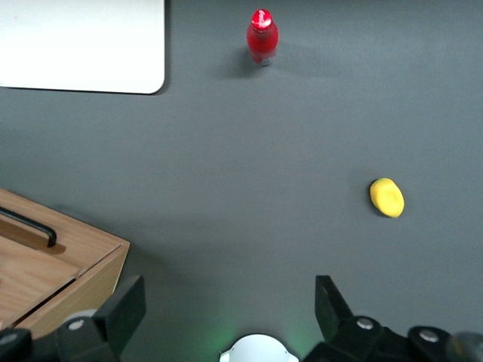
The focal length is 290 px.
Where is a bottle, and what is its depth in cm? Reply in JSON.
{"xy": [262, 33], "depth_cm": 40.6}
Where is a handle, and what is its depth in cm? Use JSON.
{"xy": [50, 241], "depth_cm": 54.5}
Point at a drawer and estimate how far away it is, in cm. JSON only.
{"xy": [49, 283], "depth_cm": 45.0}
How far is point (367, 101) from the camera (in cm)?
57.7
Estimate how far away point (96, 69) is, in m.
0.596
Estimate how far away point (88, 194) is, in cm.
65.0
